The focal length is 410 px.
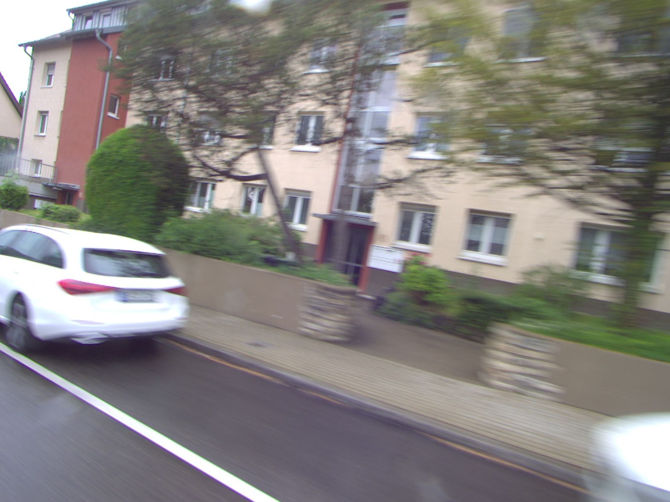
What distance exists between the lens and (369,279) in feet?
44.5

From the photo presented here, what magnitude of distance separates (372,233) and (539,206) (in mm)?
4894

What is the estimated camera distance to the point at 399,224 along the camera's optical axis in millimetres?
13474

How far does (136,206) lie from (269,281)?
433 centimetres

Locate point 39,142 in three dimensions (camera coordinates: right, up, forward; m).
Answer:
(-17.63, 6.19, 24.21)

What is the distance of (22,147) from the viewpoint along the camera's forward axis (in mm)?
25095

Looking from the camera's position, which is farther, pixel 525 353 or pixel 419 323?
pixel 419 323

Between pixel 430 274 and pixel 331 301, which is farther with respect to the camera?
pixel 430 274

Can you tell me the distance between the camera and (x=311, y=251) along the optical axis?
48.3 feet

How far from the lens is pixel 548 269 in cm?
1008

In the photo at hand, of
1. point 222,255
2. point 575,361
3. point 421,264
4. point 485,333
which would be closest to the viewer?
point 575,361

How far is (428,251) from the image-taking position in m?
12.9

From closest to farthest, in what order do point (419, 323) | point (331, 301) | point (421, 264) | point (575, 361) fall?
point (575, 361), point (331, 301), point (419, 323), point (421, 264)

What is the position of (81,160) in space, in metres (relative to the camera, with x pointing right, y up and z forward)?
(-12.05, 4.14, 19.34)

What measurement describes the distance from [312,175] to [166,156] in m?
6.67

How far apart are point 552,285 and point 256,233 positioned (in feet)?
26.0

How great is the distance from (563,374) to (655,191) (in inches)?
96.9

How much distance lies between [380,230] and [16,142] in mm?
29656

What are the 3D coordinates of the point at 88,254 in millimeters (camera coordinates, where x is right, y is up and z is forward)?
(-2897, -48, 4749)

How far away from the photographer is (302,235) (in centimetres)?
1391

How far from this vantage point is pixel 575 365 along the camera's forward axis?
4978 millimetres

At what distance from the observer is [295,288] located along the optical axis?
7.20 metres

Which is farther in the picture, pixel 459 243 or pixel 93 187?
pixel 459 243
